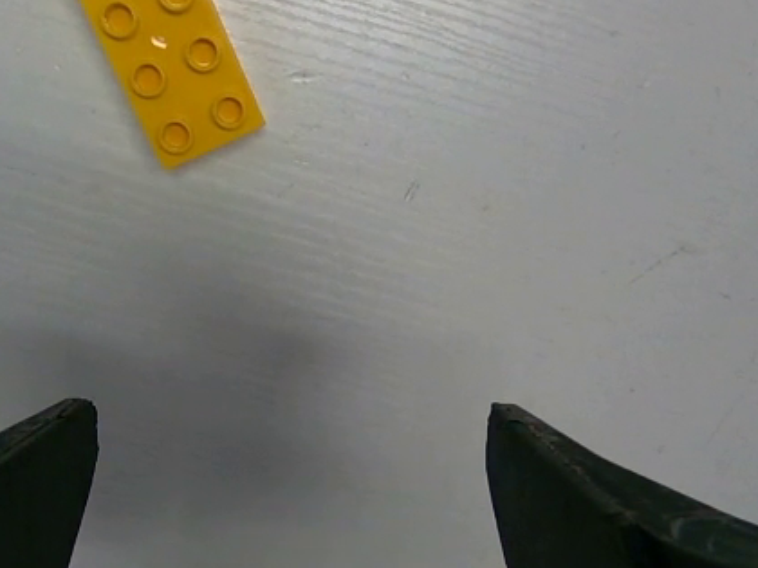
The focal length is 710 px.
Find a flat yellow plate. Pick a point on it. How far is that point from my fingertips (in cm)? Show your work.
Where the fingertips would meet: at (287, 418), depth: about 14.9 cm
Flat yellow plate: at (156, 35), depth: about 18.4 cm
Ahead = object depth - fingertip depth = 18.4 - 14.9 = 3.5 cm
Right of the fingertips: about -3.6 cm
Down from the fingertips: about -9.6 cm
Total distance = sqrt(ahead^2 + right^2 + down^2) = sqrt(3.5^2 + (-3.6)^2 + (-9.6)^2) = 10.8 cm
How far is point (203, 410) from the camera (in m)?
0.244
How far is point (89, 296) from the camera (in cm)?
22.6
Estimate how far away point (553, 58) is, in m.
0.218
